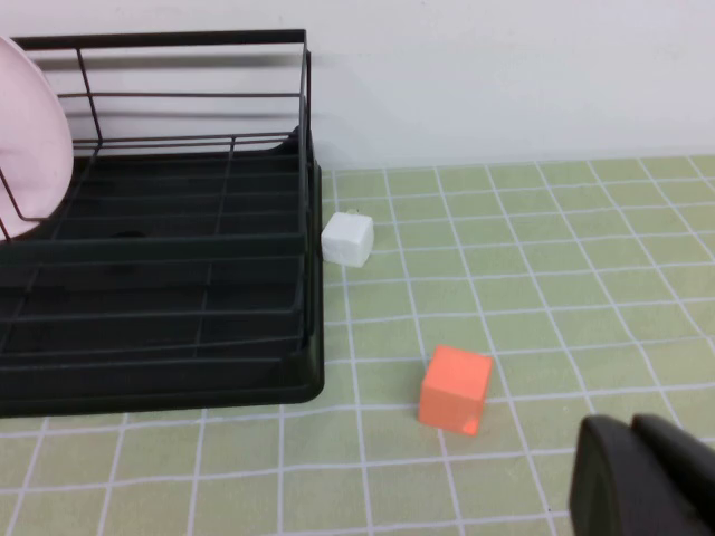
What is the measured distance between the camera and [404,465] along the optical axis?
0.421m

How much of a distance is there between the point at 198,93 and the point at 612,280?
410 millimetres

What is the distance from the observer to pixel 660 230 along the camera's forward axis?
2.027 ft

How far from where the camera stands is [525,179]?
676mm

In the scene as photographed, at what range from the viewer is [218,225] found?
0.573m

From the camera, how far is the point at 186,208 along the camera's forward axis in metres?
0.593

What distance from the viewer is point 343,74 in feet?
2.099

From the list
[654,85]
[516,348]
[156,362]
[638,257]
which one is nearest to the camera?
[156,362]

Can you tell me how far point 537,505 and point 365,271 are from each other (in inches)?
9.15

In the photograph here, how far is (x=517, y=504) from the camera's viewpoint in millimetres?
404

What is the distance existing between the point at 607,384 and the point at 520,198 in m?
0.231

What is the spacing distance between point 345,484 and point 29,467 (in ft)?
0.620

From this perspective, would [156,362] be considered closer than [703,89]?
Yes

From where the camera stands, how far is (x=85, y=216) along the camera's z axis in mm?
580

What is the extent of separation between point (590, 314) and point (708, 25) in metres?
0.320

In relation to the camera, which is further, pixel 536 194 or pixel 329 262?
pixel 536 194

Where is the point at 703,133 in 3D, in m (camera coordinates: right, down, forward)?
(0.363, -0.156, 0.714)

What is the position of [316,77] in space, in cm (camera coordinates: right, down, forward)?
(-3.6, -19.3, 63.9)

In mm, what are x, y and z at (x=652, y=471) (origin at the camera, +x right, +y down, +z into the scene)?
(41, 26, 93)

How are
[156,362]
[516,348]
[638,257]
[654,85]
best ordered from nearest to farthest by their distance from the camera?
[156,362] < [516,348] < [638,257] < [654,85]

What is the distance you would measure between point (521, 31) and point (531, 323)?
0.927 ft

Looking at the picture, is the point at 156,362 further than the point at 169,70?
No

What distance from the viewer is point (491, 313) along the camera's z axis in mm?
528
